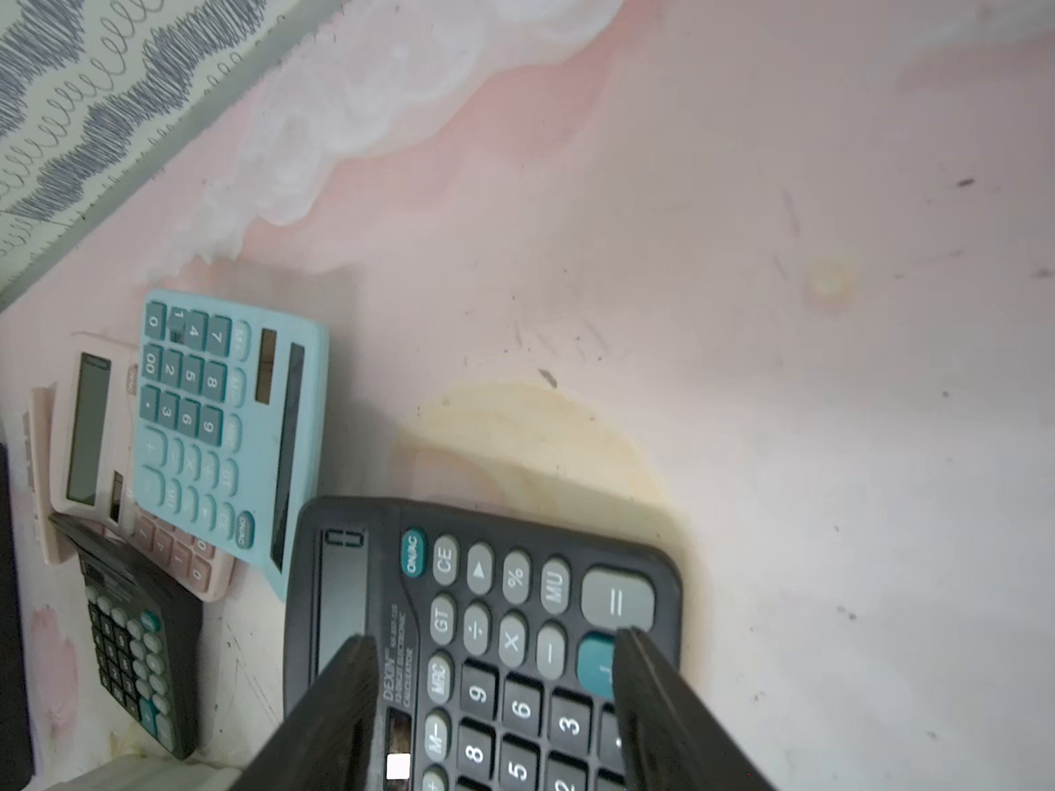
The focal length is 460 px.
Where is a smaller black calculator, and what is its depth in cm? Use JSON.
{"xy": [142, 654], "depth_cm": 29.1}
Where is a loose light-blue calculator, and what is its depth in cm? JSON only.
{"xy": [229, 430], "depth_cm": 22.1}
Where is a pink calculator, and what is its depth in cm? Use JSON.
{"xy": [86, 422], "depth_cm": 29.3}
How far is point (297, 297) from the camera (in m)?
0.240
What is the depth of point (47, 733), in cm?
44.0
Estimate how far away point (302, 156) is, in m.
0.236
